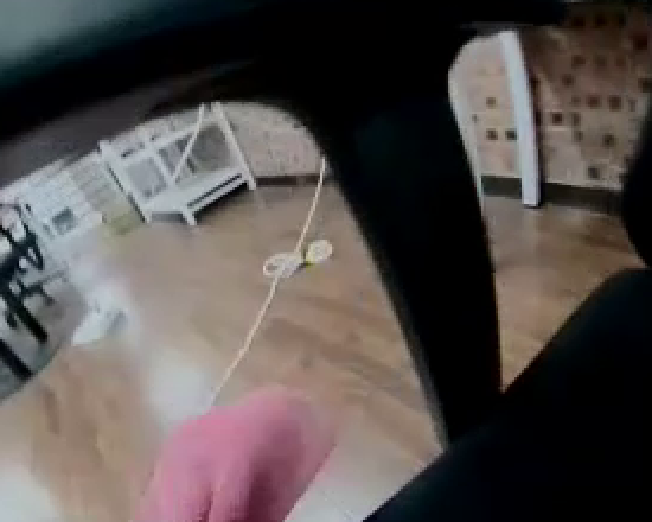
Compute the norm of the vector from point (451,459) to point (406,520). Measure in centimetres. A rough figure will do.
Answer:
3 cm
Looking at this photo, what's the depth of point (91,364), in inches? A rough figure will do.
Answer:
48 in
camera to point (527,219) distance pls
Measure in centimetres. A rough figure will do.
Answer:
129 cm
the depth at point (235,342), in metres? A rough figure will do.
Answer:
1.12 m
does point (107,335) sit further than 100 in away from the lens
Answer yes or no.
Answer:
no
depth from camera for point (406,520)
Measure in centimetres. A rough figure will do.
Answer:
12 cm
